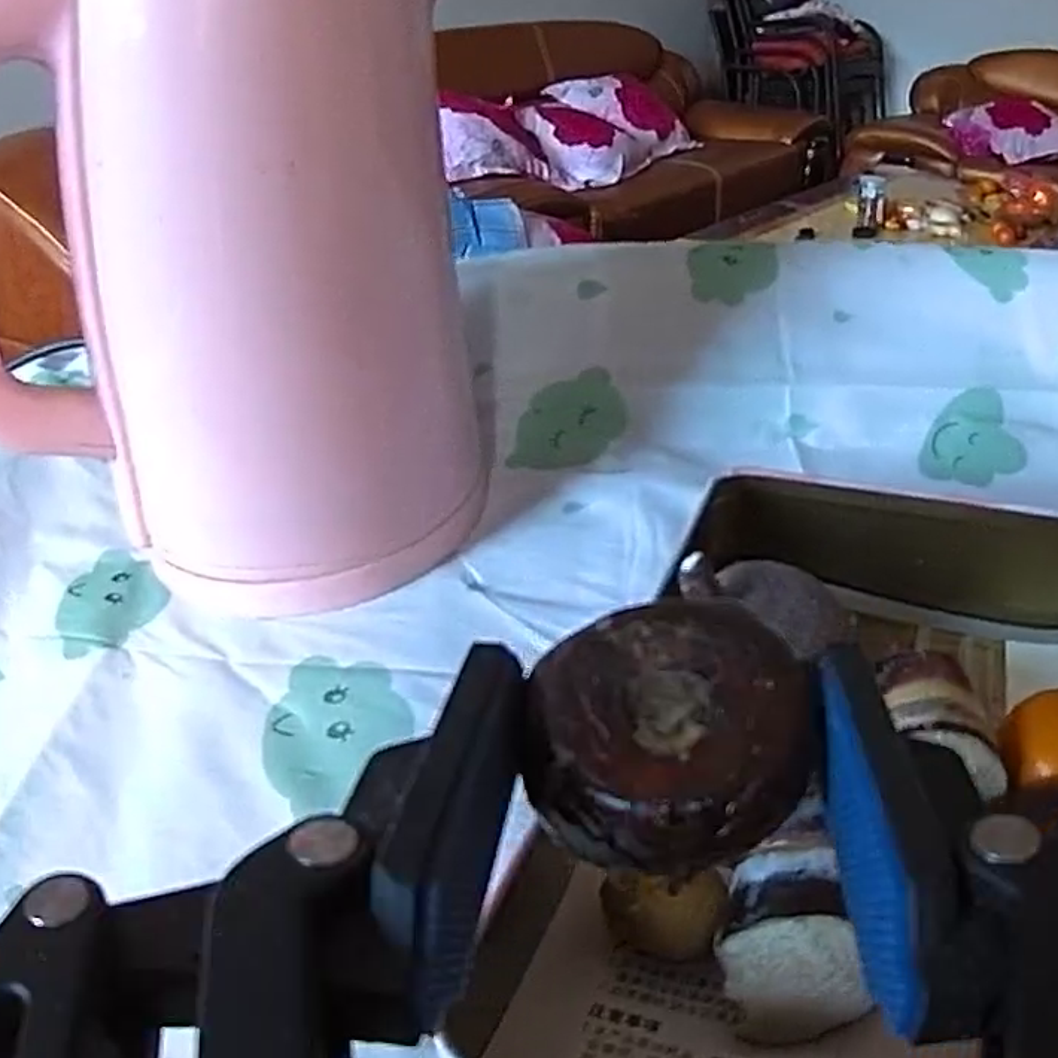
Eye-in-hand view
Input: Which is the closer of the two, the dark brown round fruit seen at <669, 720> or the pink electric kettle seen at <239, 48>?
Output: dark brown round fruit
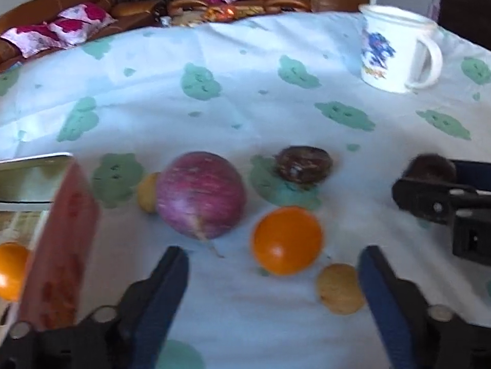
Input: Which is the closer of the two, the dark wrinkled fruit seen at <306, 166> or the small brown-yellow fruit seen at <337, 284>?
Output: small brown-yellow fruit
